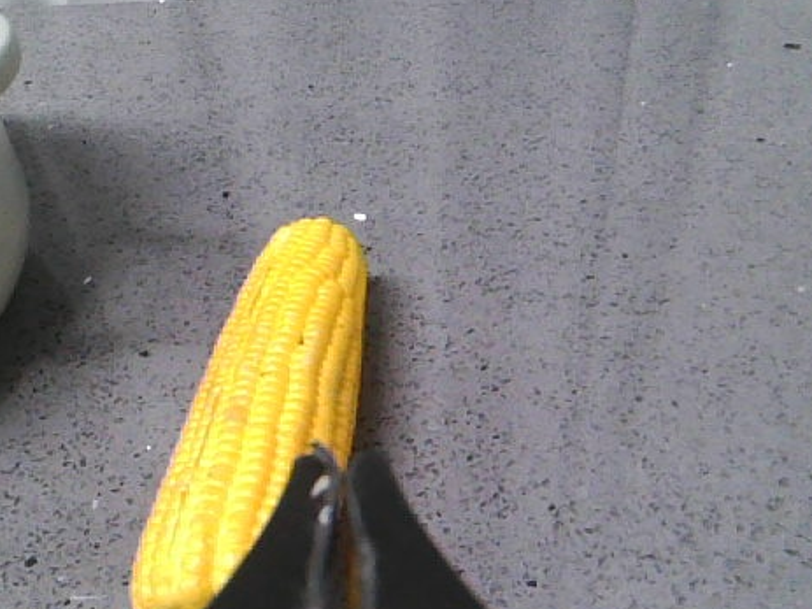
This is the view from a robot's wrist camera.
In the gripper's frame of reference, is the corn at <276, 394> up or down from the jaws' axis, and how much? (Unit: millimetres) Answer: Shift 46 mm down.
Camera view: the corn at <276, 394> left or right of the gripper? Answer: Left, that's it.
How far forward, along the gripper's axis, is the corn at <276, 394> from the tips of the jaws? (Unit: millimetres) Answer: Estimated 120 mm.
